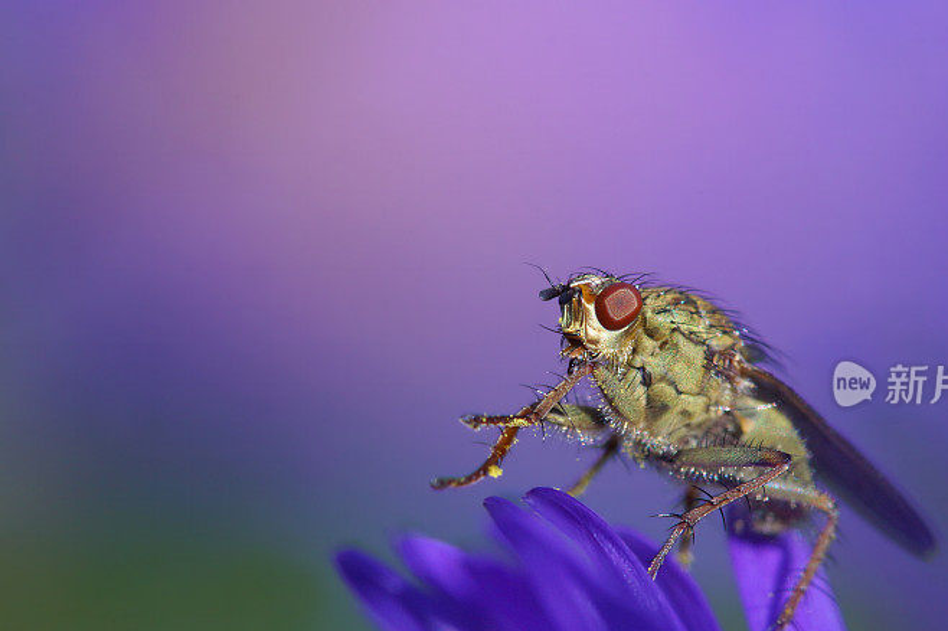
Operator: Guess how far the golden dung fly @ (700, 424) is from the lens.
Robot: 3.5 centimeters.
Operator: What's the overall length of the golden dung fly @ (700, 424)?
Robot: 1.0 centimeters.
